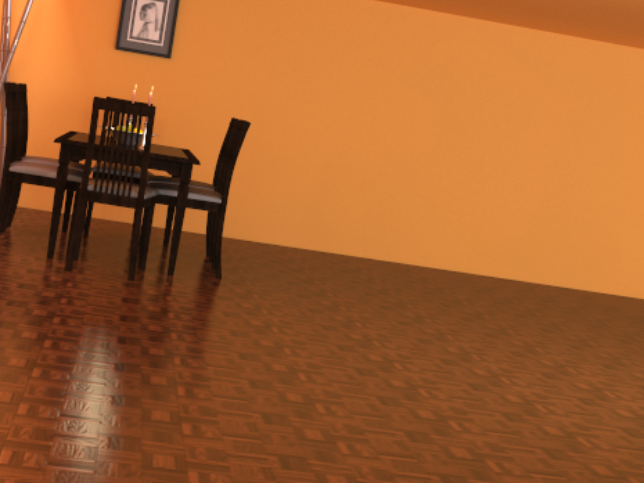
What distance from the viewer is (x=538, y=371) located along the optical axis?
16.3ft

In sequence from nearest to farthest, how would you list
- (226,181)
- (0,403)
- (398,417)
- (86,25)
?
(0,403)
(398,417)
(226,181)
(86,25)

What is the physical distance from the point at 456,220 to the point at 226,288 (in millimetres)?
2929

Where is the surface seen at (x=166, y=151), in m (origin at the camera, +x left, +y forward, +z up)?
(0.80, 6.33, 0.47)

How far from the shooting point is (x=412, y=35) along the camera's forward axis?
8215 millimetres

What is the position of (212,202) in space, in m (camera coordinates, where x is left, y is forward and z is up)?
(0.55, 6.12, 0.19)

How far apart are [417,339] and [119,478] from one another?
270cm

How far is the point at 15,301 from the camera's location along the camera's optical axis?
15.2ft

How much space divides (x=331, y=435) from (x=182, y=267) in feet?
10.0

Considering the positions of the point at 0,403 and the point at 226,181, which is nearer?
the point at 0,403

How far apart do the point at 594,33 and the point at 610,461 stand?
490 cm

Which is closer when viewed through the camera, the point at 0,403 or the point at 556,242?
the point at 0,403

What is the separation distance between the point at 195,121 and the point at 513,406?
4.36 metres

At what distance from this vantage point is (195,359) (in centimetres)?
411

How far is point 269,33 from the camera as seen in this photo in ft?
26.5

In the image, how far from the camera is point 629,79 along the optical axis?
8.47 m

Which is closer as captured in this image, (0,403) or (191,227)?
(0,403)

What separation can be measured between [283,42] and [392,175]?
116 cm

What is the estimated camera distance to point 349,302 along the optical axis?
6069 millimetres

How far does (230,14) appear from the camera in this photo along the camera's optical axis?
8021 millimetres

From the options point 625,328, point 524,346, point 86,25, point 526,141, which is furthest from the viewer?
point 526,141

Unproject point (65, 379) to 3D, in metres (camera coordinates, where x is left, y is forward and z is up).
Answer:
(0.74, 3.53, -0.40)

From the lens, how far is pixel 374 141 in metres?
8.26
